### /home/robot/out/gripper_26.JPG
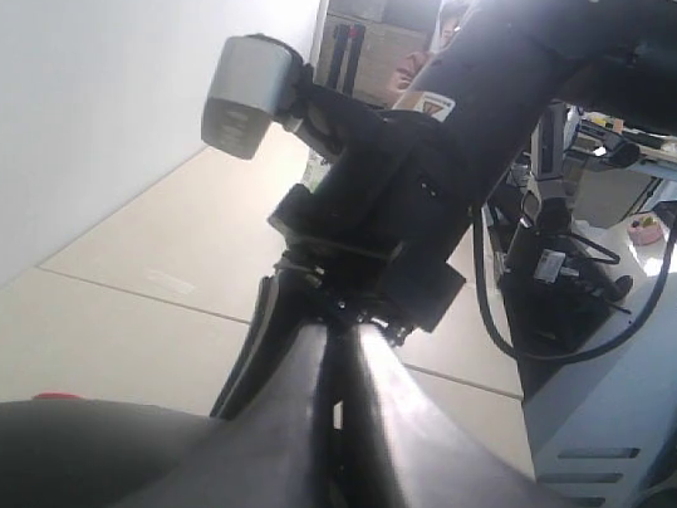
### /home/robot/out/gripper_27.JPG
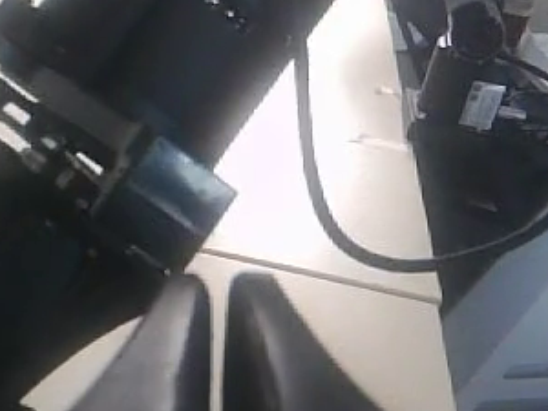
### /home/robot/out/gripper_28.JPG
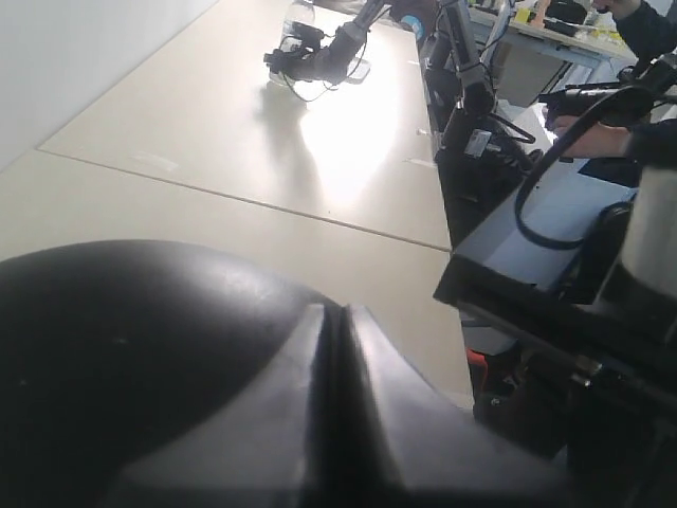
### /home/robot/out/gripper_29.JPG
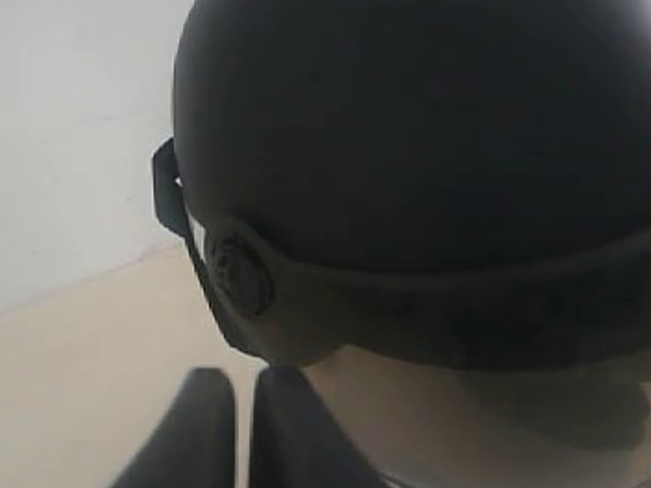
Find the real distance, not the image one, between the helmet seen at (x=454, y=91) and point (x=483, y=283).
50 millimeters.
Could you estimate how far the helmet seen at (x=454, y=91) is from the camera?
240 millimeters.
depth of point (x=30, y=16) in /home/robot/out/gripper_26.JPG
674 millimeters.
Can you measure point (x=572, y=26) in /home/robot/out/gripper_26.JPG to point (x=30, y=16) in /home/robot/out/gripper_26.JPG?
591 millimeters.
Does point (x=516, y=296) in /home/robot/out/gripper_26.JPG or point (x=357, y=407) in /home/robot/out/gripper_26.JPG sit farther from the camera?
Point (x=516, y=296) in /home/robot/out/gripper_26.JPG.
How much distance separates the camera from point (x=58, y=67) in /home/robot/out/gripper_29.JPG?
756 millimeters.
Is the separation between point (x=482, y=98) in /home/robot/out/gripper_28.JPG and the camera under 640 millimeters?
No.
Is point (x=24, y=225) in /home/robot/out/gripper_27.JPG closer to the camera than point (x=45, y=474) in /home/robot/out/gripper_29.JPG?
Yes.
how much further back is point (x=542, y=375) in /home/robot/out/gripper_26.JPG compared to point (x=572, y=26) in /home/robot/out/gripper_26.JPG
986 millimeters.
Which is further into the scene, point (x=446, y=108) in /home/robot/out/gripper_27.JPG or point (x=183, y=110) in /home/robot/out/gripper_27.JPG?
Point (x=446, y=108) in /home/robot/out/gripper_27.JPG.
